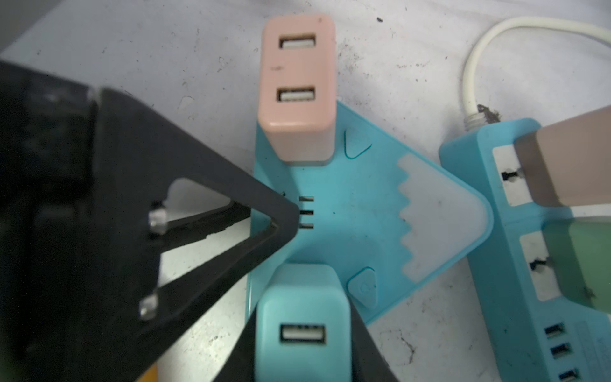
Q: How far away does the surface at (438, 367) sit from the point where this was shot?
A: about 136 mm
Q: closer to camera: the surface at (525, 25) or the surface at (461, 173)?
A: the surface at (461, 173)
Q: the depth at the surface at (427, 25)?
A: about 176 mm
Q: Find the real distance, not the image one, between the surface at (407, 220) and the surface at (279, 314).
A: about 72 mm
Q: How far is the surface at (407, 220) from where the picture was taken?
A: about 102 mm
